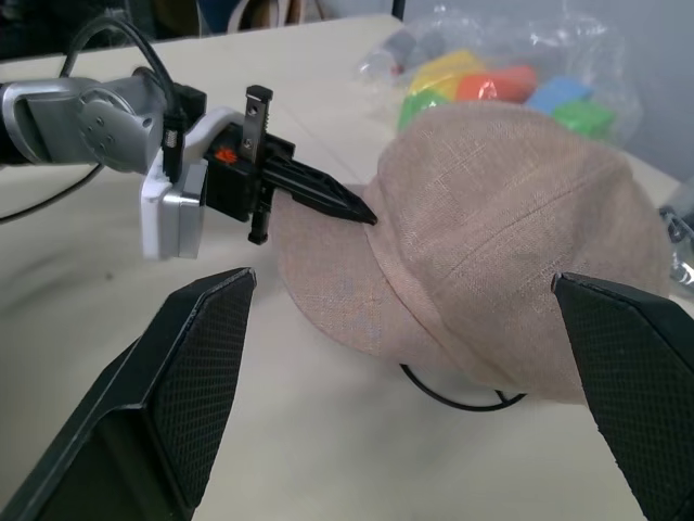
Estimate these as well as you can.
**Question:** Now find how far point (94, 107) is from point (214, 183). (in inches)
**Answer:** 3.4

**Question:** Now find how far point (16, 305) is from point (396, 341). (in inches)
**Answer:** 12.4

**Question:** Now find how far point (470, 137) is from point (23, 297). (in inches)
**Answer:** 14.3

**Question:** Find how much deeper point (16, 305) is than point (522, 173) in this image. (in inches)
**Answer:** 6.0

